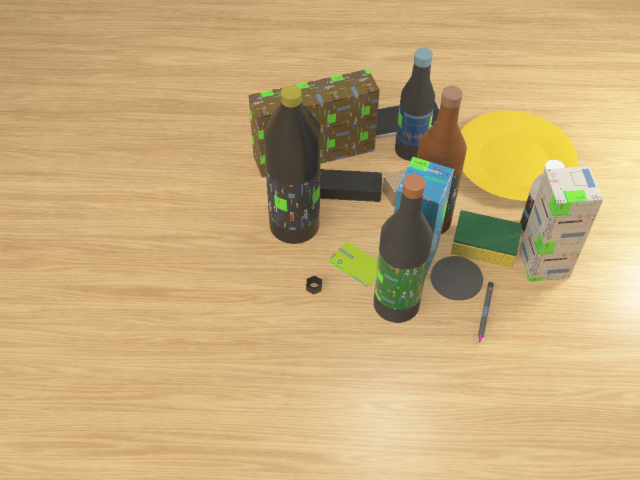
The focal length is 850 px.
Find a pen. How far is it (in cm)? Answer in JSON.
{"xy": [485, 310], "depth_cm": 136.3}
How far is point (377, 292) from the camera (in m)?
1.330
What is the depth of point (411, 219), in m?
1.180
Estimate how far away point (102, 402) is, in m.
1.271
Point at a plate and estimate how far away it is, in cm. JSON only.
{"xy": [513, 151], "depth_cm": 158.0}
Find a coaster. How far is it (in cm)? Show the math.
Location: (456, 278)
Edge pixels: (431, 278), (482, 278)
Apparent span = 482 - 431 = 51 px
Real span ≈ 8.5 cm
Depth = focal length * real span / apparent span = 850 * 8.5 / 51 = 141.7 cm
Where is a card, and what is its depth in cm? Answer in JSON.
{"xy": [355, 263], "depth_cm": 142.7}
